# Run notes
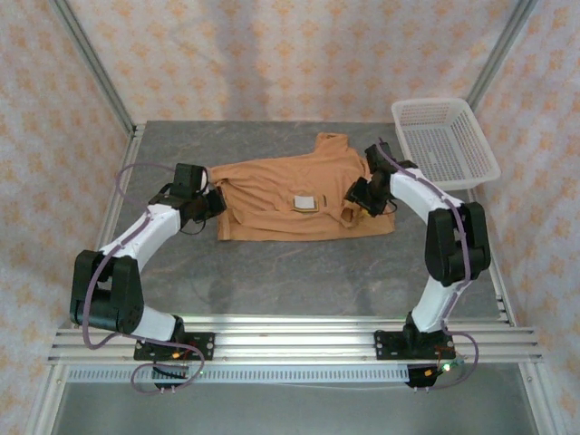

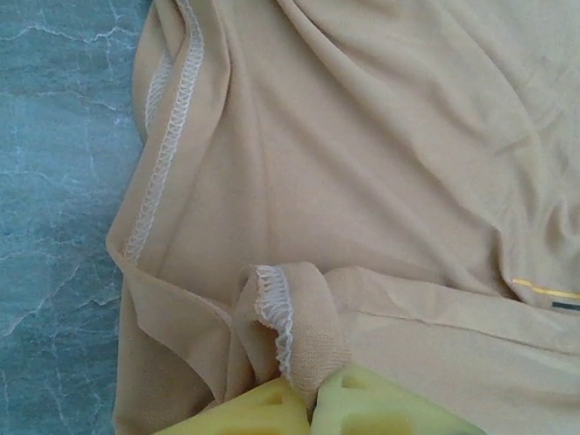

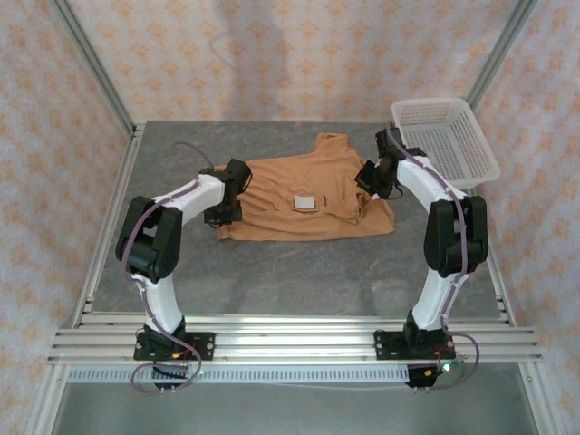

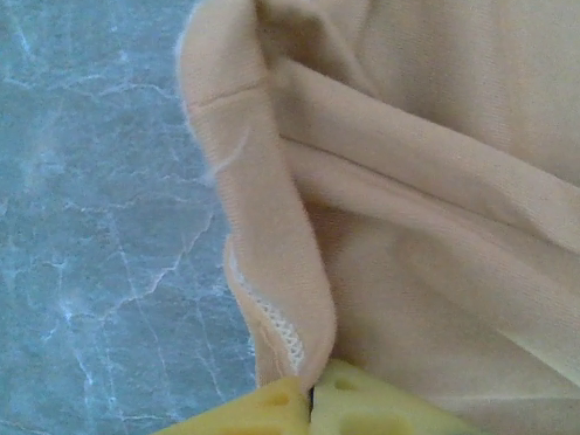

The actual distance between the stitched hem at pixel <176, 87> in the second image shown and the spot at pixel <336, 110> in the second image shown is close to 71 millimeters.
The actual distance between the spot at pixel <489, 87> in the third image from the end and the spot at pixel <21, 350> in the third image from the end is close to 233 millimeters.
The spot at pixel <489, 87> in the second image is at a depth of 229 millimeters.
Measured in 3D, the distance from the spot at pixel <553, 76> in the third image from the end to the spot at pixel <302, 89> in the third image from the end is 159 millimeters.
